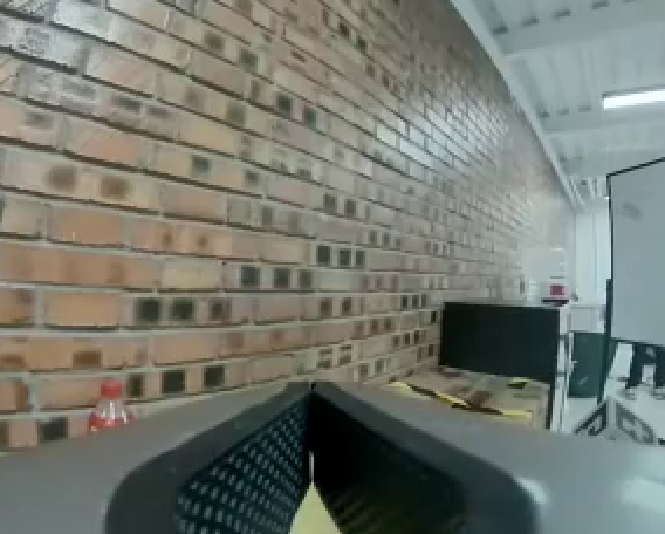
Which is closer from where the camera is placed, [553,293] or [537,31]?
[553,293]

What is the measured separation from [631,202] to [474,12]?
1371 millimetres

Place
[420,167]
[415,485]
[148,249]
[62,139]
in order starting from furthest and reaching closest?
[420,167] → [148,249] → [62,139] → [415,485]

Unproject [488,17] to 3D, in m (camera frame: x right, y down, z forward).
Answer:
(1.143, -1.746, 2.036)

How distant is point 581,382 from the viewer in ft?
10.397

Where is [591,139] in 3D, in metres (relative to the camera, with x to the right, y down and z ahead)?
(3.392, -1.557, 3.835)

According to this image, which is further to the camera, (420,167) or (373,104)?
(420,167)

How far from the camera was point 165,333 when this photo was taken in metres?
0.524

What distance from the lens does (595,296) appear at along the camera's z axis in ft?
16.016

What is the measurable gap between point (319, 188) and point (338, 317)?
30.3cm

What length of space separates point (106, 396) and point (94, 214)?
9.89 inches

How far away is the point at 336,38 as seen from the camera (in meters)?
0.779

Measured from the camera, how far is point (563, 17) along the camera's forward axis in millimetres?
1923

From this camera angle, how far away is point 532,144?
9.072 ft

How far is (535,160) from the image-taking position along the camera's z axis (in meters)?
2.794

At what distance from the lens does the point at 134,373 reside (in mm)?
489

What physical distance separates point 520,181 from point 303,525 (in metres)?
2.473

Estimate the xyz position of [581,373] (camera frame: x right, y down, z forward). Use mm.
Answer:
(2507, 1138, 3178)

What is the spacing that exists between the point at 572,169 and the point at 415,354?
469.8 centimetres

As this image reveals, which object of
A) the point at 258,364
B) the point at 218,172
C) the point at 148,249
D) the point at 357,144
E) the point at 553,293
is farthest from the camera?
the point at 553,293

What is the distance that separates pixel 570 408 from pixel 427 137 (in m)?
3.161

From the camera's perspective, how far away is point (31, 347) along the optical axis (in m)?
0.378

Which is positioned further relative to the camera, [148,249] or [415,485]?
[148,249]
